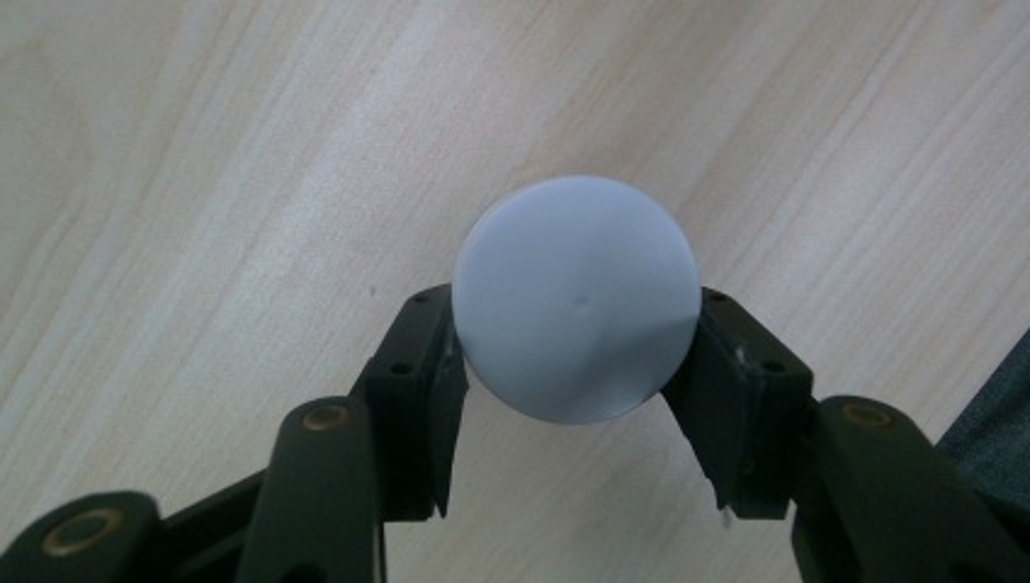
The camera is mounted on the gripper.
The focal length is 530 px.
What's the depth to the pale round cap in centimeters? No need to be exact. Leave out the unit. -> 8
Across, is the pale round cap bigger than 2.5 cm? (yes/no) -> Yes.
